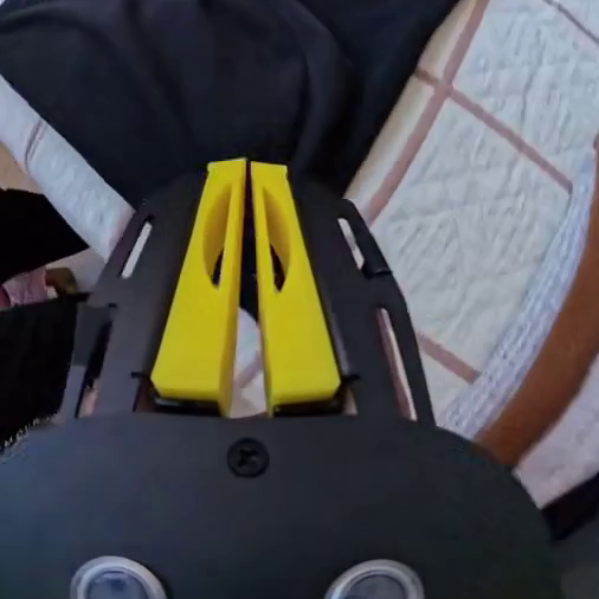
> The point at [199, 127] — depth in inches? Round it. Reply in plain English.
Around 9 inches.
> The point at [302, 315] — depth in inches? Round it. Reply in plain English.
Around 3 inches.
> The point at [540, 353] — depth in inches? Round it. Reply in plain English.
Around 8 inches.
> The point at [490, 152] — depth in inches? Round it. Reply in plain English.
Around 9 inches.
